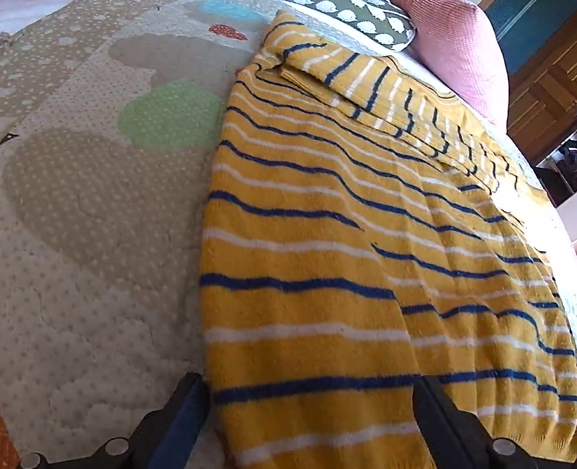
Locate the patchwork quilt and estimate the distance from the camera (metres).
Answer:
[62, 208], 0.117 metres

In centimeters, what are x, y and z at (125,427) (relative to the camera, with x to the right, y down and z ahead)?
(-5.6, 6.1, 8.7)

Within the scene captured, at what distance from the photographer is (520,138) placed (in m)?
2.23

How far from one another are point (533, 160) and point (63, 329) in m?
2.84

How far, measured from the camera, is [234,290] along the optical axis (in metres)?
0.12

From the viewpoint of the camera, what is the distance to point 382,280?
0.485 feet

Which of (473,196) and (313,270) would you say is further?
(473,196)

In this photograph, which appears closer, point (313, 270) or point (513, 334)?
point (313, 270)

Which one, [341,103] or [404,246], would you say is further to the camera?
[341,103]

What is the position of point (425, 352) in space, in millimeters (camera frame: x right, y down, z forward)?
(64, 54, 138)

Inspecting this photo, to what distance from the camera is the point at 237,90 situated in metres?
0.22

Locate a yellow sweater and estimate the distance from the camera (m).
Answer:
[369, 252], 0.159 m

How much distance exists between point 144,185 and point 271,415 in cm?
11.5

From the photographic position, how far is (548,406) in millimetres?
150

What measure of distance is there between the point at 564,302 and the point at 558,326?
156 millimetres

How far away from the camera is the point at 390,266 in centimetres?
17.1

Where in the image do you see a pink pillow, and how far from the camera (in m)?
[450, 41], 0.527 m

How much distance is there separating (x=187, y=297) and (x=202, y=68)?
20.8 cm

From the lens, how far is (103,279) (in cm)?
11.0

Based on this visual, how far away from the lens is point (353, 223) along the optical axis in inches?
6.68
